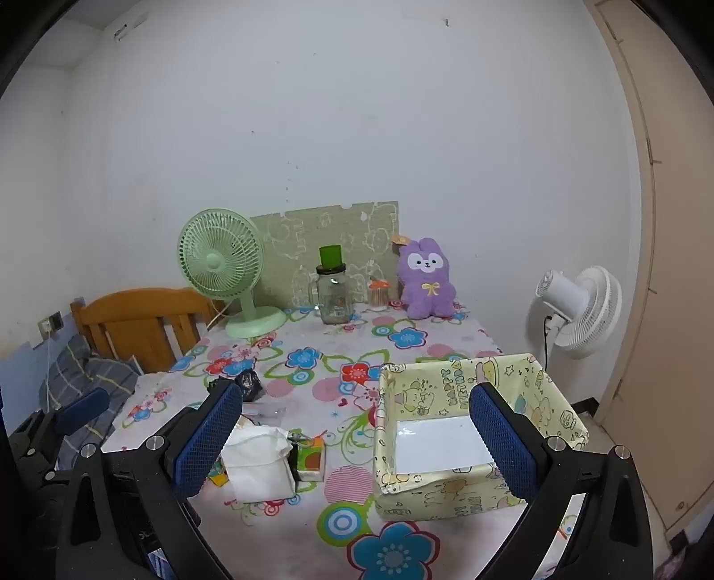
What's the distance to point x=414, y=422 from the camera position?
Approximately 327 millimetres.
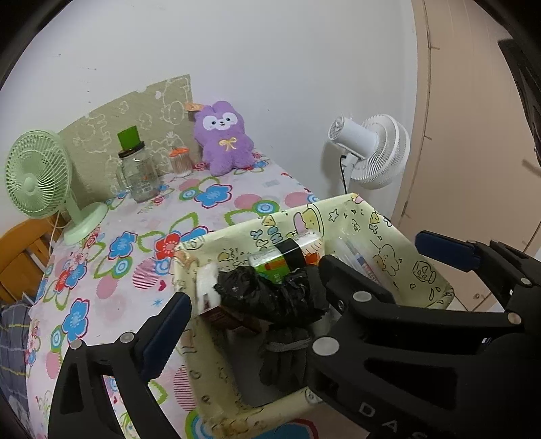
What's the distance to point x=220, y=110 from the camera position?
Approximately 481 millimetres.
